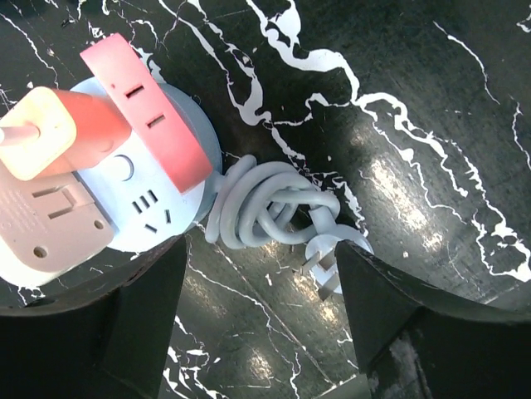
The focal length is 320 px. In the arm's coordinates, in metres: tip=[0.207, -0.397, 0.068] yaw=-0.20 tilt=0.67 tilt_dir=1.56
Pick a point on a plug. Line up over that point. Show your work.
Plug: pixel (54, 228)
Going straight down, the gripper lands at: (269, 229)
Gap right in the image ≈ -0.105 m
Gap up in the image ≈ 0.002 m
Image right, in the arm's axes = (cos(yaw), sin(yaw)) = (cos(-0.20), sin(-0.20)) = (0.980, -0.199)
Image up, in the arm's axes = (-sin(yaw), cos(yaw)) = (0.199, 0.980)
Move = gap right × image right + gap up × image up = -0.105 × (0.980, -0.199) + 0.002 × (0.199, 0.980) = (-0.103, 0.023) m
New position = tip + move = (0.207, -0.397) + (-0.103, 0.023) = (0.104, -0.374) m
Distance to move = √((-0.103)² + 0.023²) = 0.106 m
Lined up before moving (within 0.02 m)? 0.106 ≥ 0.02, so no
